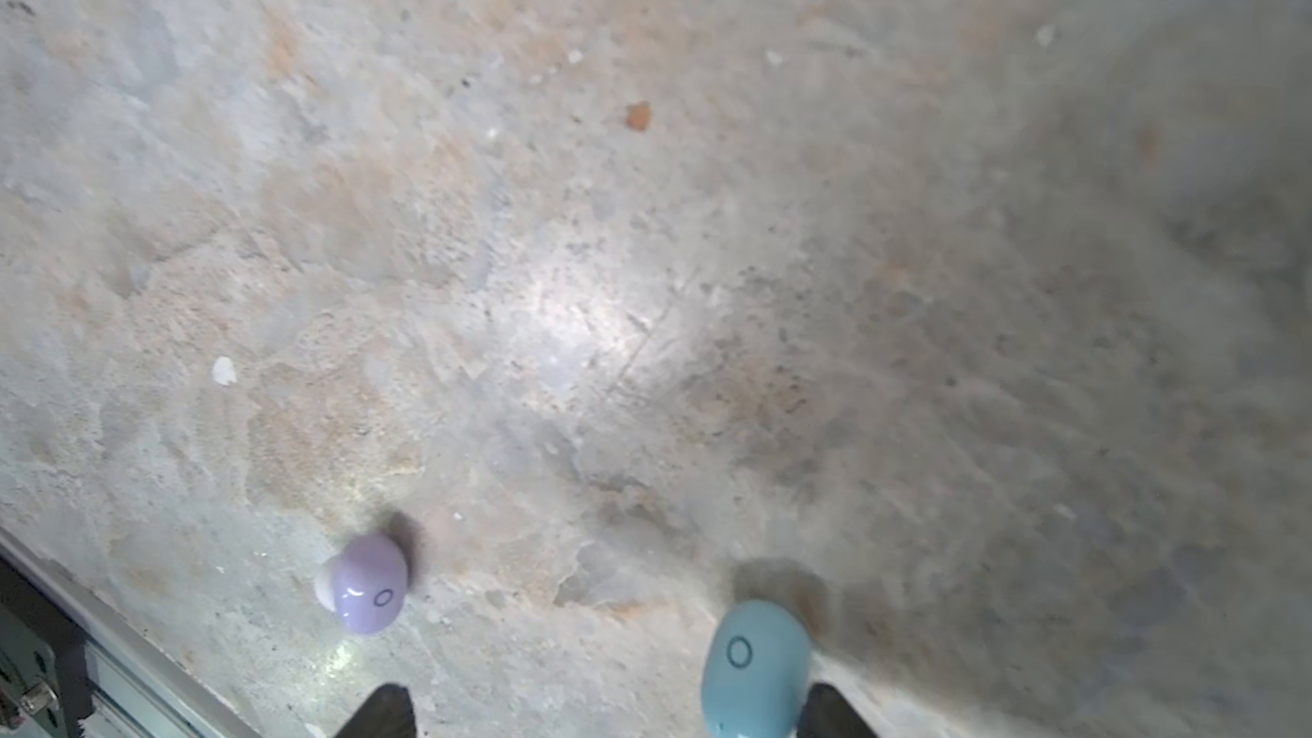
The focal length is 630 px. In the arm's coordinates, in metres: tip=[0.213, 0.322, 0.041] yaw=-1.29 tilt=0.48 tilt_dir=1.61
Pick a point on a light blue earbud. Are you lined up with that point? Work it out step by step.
Light blue earbud: at (760, 655)
Where the gripper would land: (651, 603)
Error right in the image ~ 0.022 m
Error up in the image ~ 0.007 m, ignoring height (the point only appears below the landing spot because of the viewpoint)
Image right, in the arm's axes = (cos(yaw), sin(yaw)) = (cos(-1.29), sin(-1.29)) = (0.277, -0.961)
Image up, in the arm's axes = (-sin(yaw), cos(yaw)) = (0.961, 0.277)
Move = error right * image right + error up * image up = 0.022 * (0.277, -0.961) + 0.007 * (0.961, 0.277) = (0.013, -0.019) m
Target = tip + move = (0.213, 0.322) + (0.013, -0.019) = (0.226, 0.303) m
Length of the move = sqrt(0.013**2 + (-0.019)**2) = 0.023 m
Lined up (within 0.02 m)? 0.023 >= 0.02, so no
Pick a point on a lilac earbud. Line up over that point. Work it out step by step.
Lilac earbud: at (359, 585)
Where the gripper would land: (651, 603)
Error right in the image ~ -0.059 m
Error up in the image ~ -0.008 m, ignoring height (the point only appears above the landing spot because of the viewpoint)
Image right, in the arm's axes = (cos(yaw), sin(yaw)) = (cos(-1.29), sin(-1.29)) = (0.277, -0.961)
Image up, in the arm's axes = (-sin(yaw), cos(yaw)) = (0.961, 0.277)
Move = error right * image right + error up * image up = -0.059 * (0.277, -0.961) + (-0.008) * (0.961, 0.277) = (-0.024, 0.054) m
Target = tip + move = (0.213, 0.322) + (-0.024, 0.054) = (0.189, 0.376) m
Length of the move = sqrt((-0.024)**2 + 0.054**2) = 0.059 m
Already lined up (within 0.02 m)? 0.059 >= 0.02, so no
